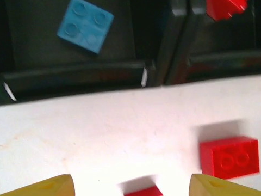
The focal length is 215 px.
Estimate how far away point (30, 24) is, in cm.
16.6
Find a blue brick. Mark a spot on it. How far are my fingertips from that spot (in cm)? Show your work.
Where the fingertips would meet: at (131, 185), depth ≈ 9.4 cm
Blue brick: at (86, 23), depth ≈ 15.6 cm
Ahead = object depth - fingertip depth = 15.6 - 9.4 = 6.2 cm
Right of the fingertips ≈ -3.2 cm
Down from the fingertips ≈ -9.5 cm
Total distance = √(ahead² + right² + down²) = √(6.2² + (-3.2)² + (-9.5)²) = 11.8 cm
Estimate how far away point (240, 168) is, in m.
0.190
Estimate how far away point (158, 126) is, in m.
0.195
